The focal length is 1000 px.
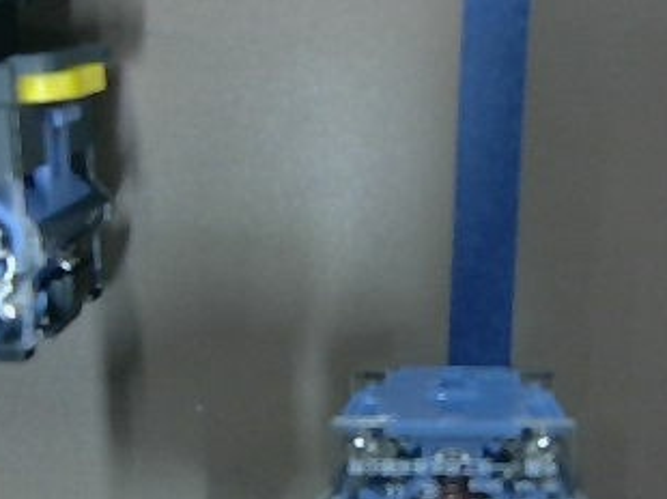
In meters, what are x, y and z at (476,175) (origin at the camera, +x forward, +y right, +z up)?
(0.152, 0.022, 0.011)

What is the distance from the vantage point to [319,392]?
162 mm

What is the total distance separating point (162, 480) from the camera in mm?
168

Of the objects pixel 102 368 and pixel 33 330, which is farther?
pixel 102 368

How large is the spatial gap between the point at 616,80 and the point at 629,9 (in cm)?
1.1

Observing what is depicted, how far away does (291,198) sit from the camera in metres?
0.156

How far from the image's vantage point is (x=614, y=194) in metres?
0.151

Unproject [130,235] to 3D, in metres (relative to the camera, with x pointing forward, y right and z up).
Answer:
(0.160, -0.032, 0.002)

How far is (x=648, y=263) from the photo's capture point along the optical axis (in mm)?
152

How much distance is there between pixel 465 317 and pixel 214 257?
0.041 meters

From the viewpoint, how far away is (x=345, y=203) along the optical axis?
0.510ft

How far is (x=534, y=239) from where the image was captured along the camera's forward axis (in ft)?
0.503

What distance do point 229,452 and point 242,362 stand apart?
1.5 centimetres

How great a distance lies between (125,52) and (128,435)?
6.2 cm

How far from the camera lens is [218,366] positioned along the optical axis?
163 mm

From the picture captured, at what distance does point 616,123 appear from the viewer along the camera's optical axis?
0.148m

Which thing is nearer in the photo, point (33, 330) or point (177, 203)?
point (33, 330)

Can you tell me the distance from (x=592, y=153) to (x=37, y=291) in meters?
0.083

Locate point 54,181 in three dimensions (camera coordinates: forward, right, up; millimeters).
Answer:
(143, -39, 10)

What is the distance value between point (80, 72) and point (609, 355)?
90 mm
